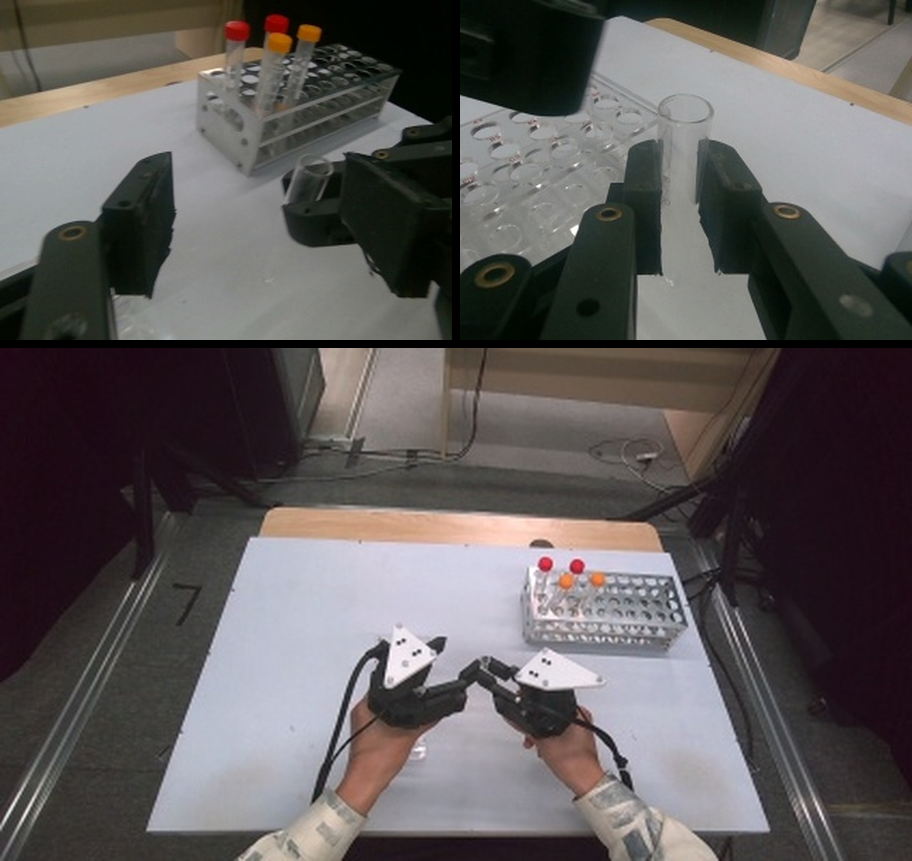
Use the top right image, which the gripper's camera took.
the spot at pixel [742, 221] camera distance - 3.2 inches
the spot at pixel [657, 220] depth value - 3.1 inches
straight-line distance the spot at pixel [763, 24] to the spot at pixel [854, 22] - 75.8 inches
real distance the spot at pixel [758, 74] to the spot at pixel [754, 214] - 14.2 inches
spatial distance the spot at pixel [620, 44] to the spot at pixel [742, 221] - 16.9 inches
